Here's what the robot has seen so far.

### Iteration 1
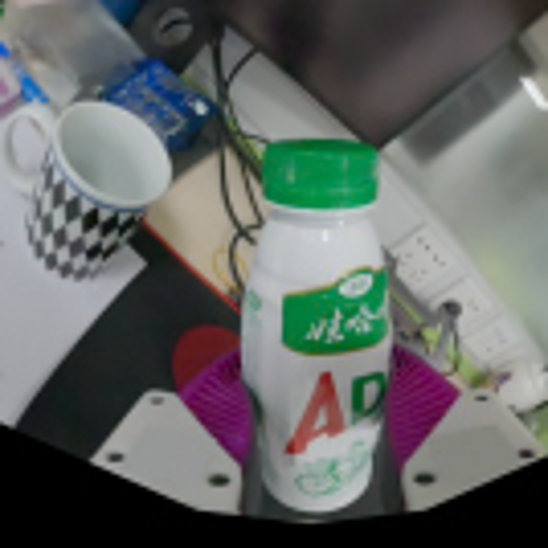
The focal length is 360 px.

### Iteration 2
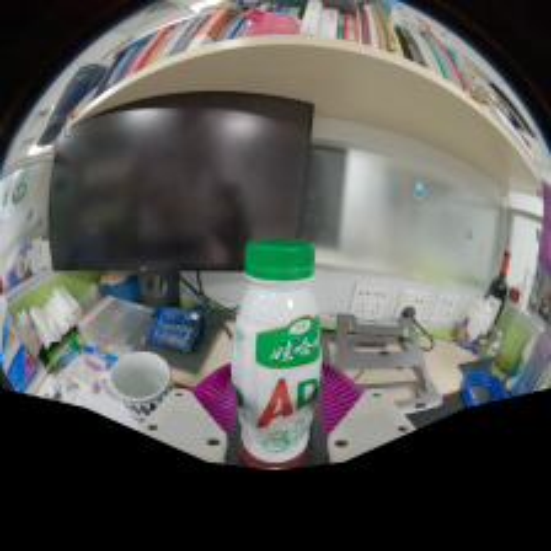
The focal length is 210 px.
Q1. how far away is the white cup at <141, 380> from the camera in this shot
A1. 21.5 cm.

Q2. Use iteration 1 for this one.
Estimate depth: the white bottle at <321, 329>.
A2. 10.1 cm.

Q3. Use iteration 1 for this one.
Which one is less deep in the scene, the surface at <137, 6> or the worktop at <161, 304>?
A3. The worktop at <161, 304>.

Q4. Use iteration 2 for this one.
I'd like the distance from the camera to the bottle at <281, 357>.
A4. 9.5 cm.

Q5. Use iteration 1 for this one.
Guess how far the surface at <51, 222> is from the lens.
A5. 17.5 cm.

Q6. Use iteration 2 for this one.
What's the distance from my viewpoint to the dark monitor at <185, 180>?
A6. 30.2 cm.

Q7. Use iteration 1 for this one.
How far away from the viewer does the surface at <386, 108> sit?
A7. 35.1 cm.

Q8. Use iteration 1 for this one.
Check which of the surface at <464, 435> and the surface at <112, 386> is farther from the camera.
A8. The surface at <112, 386>.

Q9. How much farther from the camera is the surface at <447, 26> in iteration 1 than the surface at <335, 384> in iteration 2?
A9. 16.5 cm.

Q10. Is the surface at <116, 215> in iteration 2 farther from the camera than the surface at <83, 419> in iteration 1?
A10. Yes.

